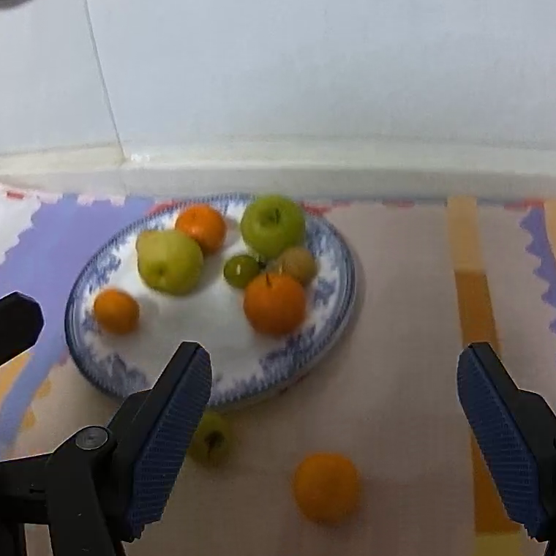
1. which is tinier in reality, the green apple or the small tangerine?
the small tangerine
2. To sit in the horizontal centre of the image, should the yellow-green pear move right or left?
right
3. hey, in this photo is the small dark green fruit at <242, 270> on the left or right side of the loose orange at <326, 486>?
left
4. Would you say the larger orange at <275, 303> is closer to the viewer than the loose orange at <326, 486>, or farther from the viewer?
farther
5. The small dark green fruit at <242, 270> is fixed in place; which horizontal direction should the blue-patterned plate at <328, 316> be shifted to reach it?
left
